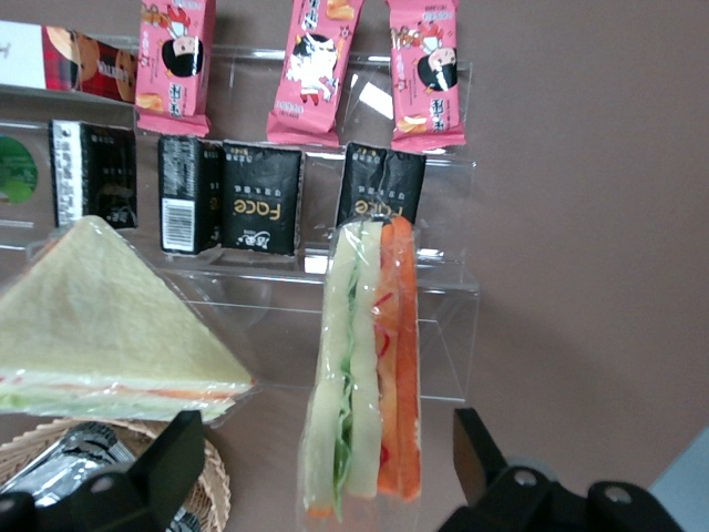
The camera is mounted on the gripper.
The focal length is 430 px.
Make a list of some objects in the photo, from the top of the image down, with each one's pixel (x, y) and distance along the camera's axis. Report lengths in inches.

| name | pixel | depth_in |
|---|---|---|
| pink snack packet | [423, 32] | 12.3 |
| pink snack packet | [175, 37] | 12.6 |
| red cookie box | [37, 57] | 11.2 |
| pink snack packet | [308, 94] | 12.8 |
| black tissue packet | [94, 166] | 10.6 |
| black tissue packet | [189, 167] | 10.3 |
| green round object | [18, 170] | 12.0 |
| black tissue packet | [377, 181] | 11.1 |
| black tissue packet | [261, 194] | 11.3 |
| clear acrylic display stand | [266, 308] | 16.9 |
| wrapped long sandwich | [90, 328] | 8.2 |
| wrapped long sandwich | [361, 437] | 7.3 |
| woven basket | [209, 500] | 16.5 |

